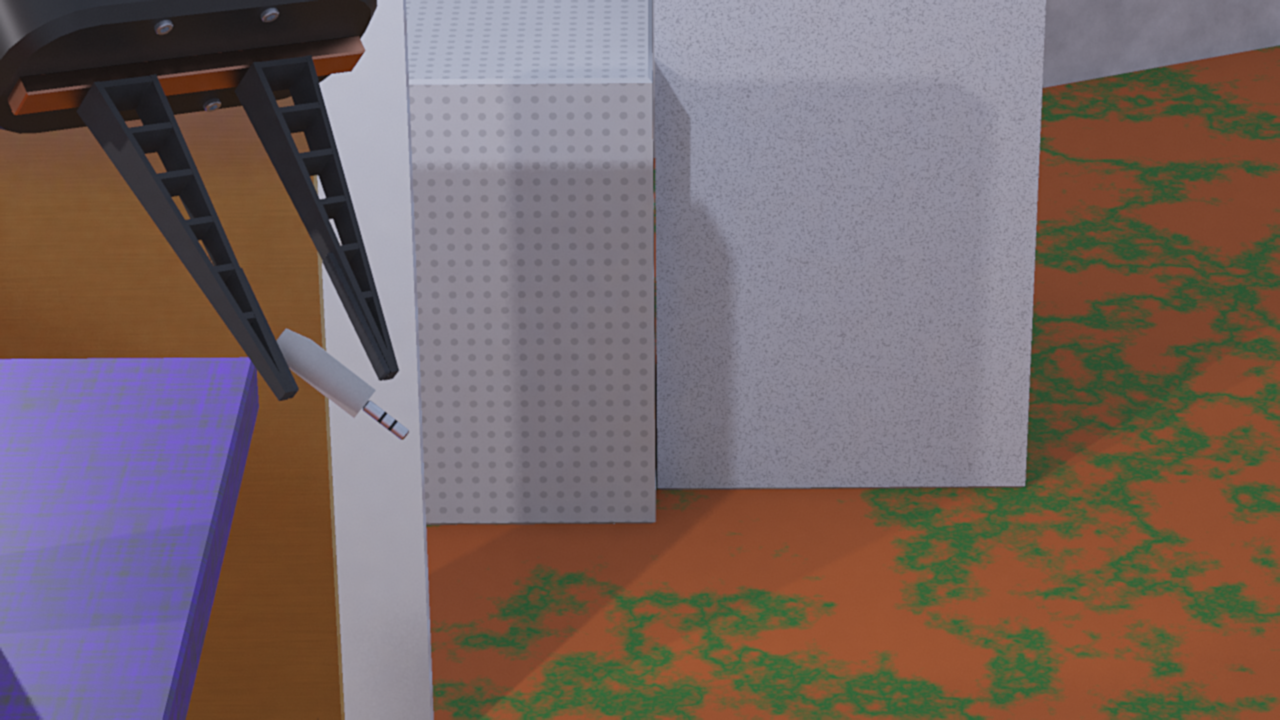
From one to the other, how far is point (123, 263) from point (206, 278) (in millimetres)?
1015

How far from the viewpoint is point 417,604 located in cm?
306.0

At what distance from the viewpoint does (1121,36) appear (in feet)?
15.454

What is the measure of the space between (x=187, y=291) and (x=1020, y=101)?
5.353ft

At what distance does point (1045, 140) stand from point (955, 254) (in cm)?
105.0

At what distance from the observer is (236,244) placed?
6.315ft

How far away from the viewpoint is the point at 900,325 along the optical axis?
11.579ft

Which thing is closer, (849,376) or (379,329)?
(379,329)

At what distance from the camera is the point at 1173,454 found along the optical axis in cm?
367.8

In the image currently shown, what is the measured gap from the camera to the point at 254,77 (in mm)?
971

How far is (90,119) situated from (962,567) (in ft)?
8.418

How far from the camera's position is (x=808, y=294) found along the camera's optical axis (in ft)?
11.533

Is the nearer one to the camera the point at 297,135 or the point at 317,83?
the point at 317,83

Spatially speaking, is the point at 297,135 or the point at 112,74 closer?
the point at 112,74

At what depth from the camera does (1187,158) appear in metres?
4.448

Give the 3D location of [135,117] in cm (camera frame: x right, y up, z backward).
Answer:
(-14.2, 6.8, -98.1)

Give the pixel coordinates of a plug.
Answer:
(334,380)

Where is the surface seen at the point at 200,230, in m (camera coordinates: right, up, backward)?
(-0.118, 0.035, -0.937)
